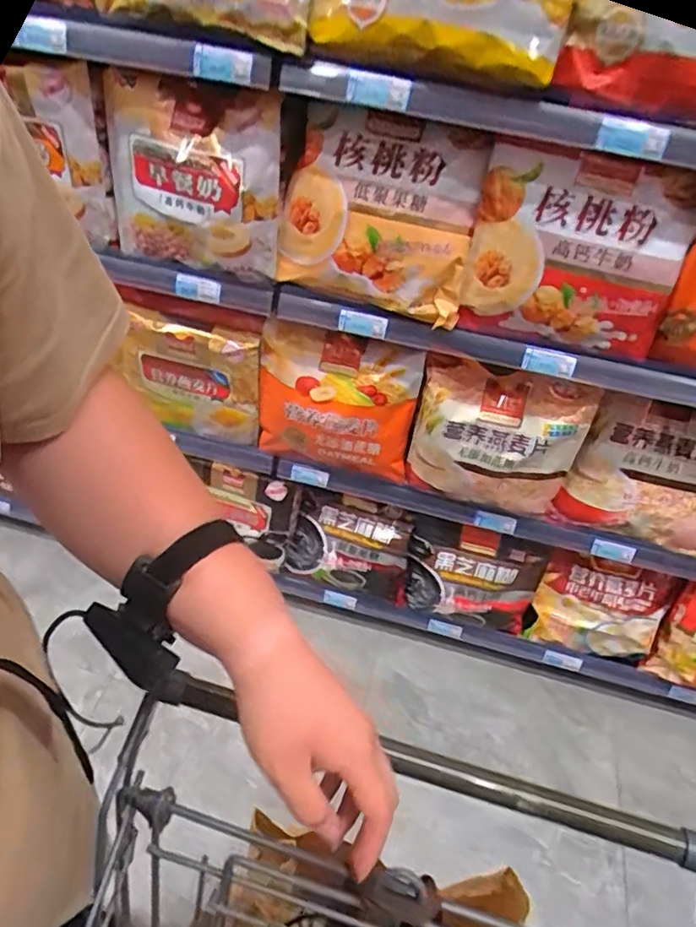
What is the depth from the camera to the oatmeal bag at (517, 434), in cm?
114.4
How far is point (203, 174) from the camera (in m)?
0.955
